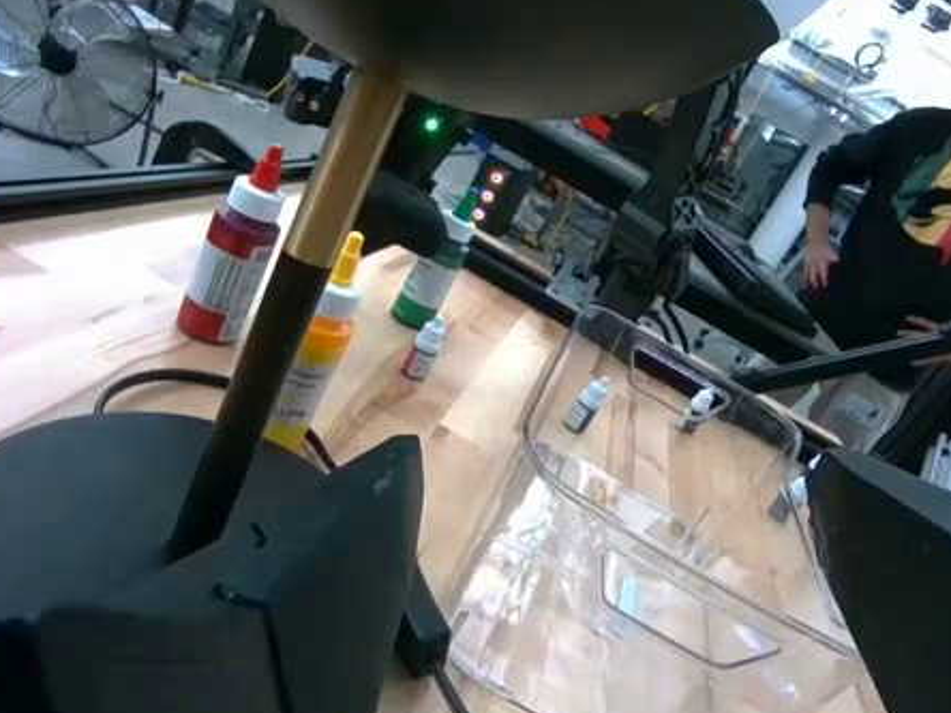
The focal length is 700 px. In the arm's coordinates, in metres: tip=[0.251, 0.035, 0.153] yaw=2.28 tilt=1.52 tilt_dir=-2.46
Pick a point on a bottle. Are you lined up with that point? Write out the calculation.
Bottle: pixel (243, 232)
Where the gripper would land if lowered straight down: below the image
Offset right in the image ≈ -0.153 m
Offset up in the image ≈ 0.293 m
Image right, in the arm's axes = (cos(yaw), sin(yaw)) = (cos(2.28), sin(2.28)) = (-0.651, 0.759)
Image up, in the arm's axes = (-sin(yaw), cos(yaw)) = (-0.759, -0.651)
Move = offset right × image right + offset up × image up = -0.153 × (-0.651, 0.759) + 0.293 × (-0.759, -0.651) = (-0.123, -0.307) m
New position = tip + move = (0.251, 0.035) + (-0.123, -0.307) = (0.128, -0.272) m
Distance to move = √((-0.123)² + (-0.307)²) = 0.331 m
Lined up (within 0.02 m)? 0.331 ≥ 0.02, so no
